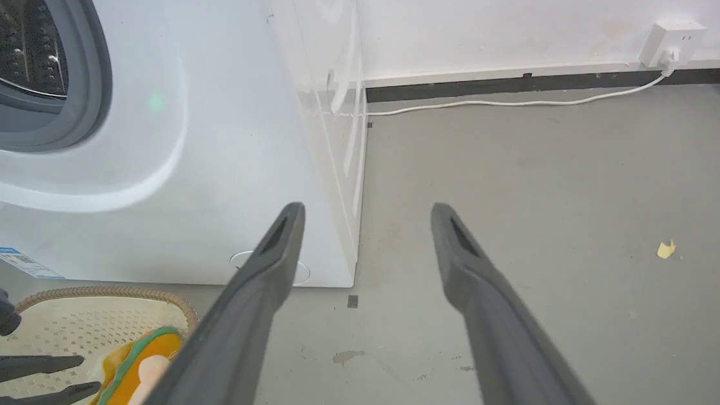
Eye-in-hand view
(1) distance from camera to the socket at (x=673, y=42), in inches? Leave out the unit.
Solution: 25.0
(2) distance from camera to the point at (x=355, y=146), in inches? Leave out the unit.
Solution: 21.7
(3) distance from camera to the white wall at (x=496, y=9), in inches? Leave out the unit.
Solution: 25.0
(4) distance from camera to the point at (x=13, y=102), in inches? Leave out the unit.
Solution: 13.8
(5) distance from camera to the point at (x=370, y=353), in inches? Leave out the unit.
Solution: 18.1
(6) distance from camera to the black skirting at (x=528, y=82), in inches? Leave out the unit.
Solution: 29.2
